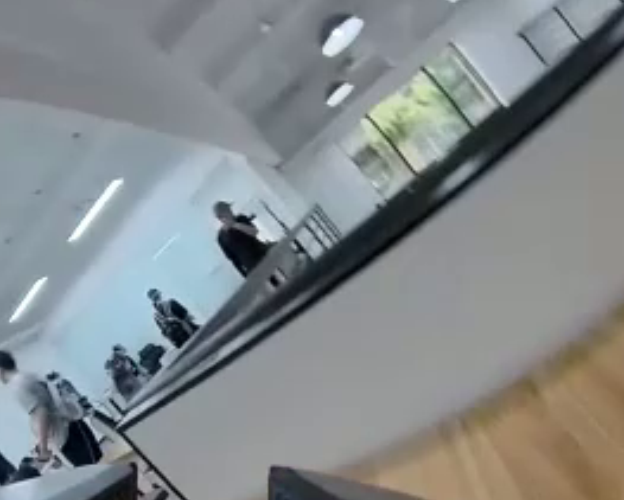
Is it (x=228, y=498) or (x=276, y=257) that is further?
(x=276, y=257)

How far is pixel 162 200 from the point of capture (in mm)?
5155

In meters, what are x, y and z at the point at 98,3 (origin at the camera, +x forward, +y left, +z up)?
(2.506, 1.688, 2.255)

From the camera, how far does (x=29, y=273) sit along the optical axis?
190.95 inches

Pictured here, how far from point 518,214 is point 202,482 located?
635 mm

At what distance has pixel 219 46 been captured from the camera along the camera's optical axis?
4361 millimetres

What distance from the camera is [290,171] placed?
687.8 cm

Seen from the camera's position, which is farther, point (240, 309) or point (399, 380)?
point (240, 309)

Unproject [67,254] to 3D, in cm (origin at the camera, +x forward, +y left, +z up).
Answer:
(500.9, 396.9, 1.7)

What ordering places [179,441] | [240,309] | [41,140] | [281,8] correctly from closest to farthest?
[179,441] < [240,309] < [41,140] < [281,8]

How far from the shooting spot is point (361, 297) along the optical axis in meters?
0.457

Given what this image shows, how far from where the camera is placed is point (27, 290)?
4.891 meters

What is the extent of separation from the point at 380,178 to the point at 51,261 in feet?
19.787

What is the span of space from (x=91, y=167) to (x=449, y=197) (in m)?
5.279

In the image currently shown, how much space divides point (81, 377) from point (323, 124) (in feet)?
21.087

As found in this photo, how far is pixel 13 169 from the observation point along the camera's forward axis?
3.157 m

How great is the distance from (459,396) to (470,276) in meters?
0.162

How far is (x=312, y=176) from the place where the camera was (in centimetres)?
686.8

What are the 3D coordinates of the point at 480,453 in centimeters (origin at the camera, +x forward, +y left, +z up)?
(38.3, -20.9, -22.7)

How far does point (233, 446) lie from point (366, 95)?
273.00 inches

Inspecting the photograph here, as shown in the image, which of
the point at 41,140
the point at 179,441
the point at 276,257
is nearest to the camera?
the point at 179,441

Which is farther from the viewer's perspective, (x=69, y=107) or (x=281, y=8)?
(x=281, y=8)

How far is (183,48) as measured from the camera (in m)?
3.896
